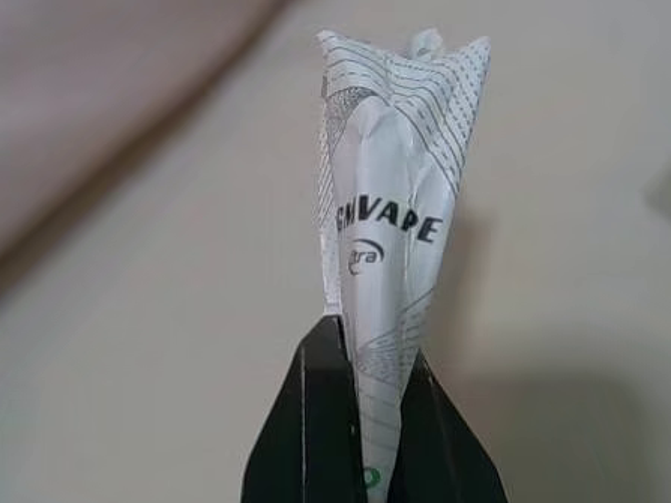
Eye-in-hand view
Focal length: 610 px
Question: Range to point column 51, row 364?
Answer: 0.192 m

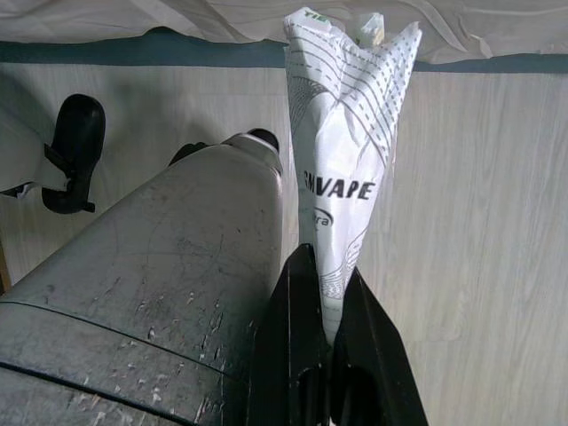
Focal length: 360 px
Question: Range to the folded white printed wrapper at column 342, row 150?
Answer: 0.066 m

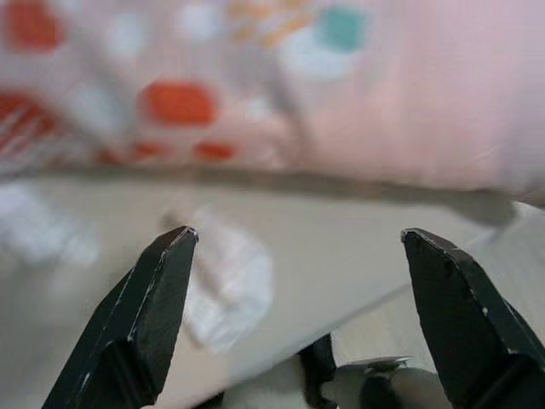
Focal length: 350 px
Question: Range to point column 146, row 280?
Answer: 0.079 m

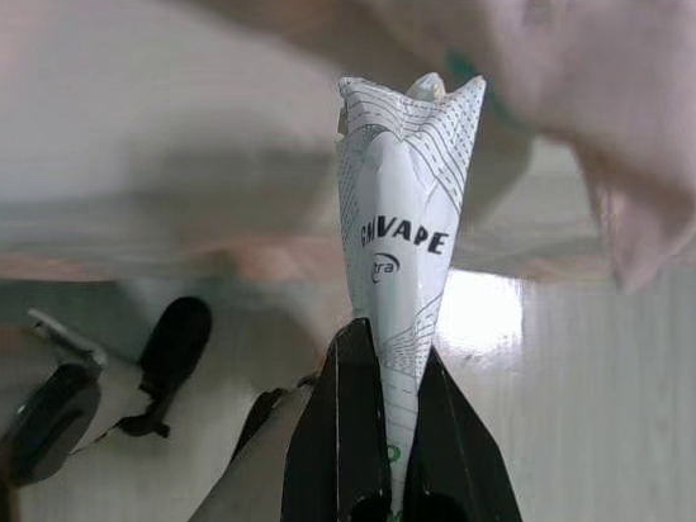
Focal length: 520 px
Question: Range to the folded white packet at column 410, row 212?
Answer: 0.084 m

